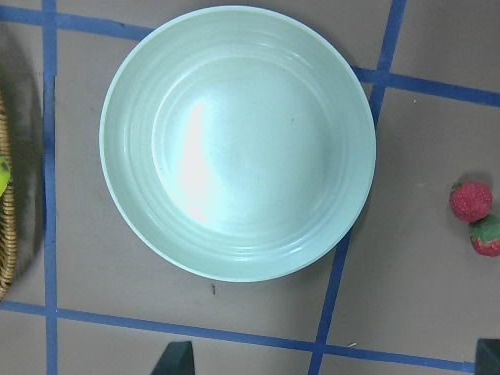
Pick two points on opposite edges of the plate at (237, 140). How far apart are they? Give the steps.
Actual size ≈ 19.7 cm
Edges: (100, 144), (375, 144)
Size in the image = 375 − 100 = 275 px
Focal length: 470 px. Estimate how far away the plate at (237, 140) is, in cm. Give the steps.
Distance = focal length × actual size ÷ size in the image = 470 × 19.7 ÷ 275 = 33.7 cm
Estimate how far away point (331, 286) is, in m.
0.41
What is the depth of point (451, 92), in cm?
35.1
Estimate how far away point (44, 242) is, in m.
0.39
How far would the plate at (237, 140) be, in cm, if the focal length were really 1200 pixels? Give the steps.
Distance = focal length × actual size ÷ size in the image = 1200 × 19.7 ÷ 275 = 86.0 cm
